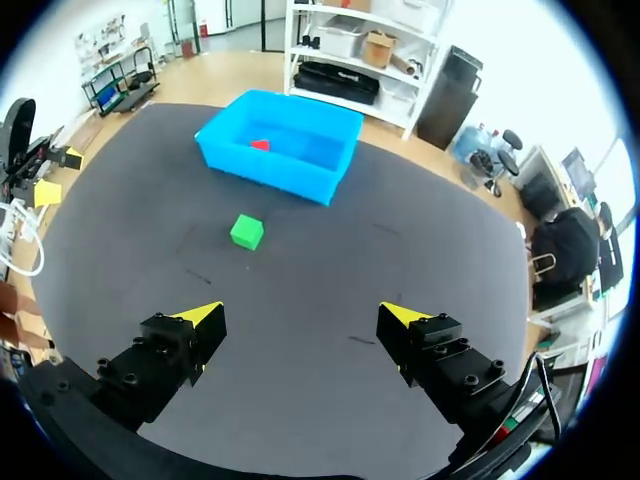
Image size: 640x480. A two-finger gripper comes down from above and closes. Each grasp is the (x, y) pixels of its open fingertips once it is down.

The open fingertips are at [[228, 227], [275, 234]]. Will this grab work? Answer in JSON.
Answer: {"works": true}

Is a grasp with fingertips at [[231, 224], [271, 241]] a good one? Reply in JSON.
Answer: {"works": true}

